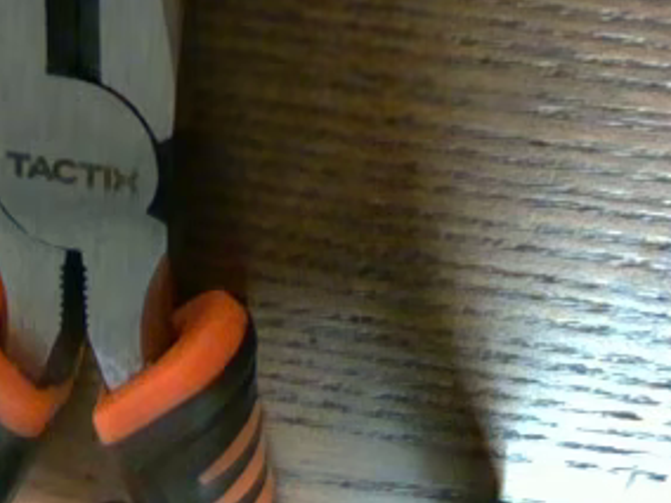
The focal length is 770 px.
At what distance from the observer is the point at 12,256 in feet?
0.245

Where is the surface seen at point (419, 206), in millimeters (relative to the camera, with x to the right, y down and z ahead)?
(9, -5, 84)

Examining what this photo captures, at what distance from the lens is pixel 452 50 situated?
0.078 metres

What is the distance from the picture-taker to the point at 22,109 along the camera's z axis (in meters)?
0.070

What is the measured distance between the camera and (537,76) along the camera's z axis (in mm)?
79

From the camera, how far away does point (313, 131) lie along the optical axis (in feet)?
0.267

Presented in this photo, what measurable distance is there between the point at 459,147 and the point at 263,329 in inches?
1.21

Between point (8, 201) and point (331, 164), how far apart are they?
33mm

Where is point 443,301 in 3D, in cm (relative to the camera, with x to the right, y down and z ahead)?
(1.2, 0.6, 8.8)

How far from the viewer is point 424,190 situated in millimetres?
84

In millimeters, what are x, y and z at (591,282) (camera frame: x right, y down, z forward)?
(28, 3, 87)

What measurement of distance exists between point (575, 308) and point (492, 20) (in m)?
0.034

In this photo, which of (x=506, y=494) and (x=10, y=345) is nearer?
(x=10, y=345)

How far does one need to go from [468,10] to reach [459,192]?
0.062ft

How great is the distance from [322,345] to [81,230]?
32 millimetres

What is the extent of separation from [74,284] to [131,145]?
0.056 feet

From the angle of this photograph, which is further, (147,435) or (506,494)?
(506,494)

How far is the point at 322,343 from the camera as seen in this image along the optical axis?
3.58 inches

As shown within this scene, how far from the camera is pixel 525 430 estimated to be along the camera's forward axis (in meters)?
0.094

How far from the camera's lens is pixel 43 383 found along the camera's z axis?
0.262ft
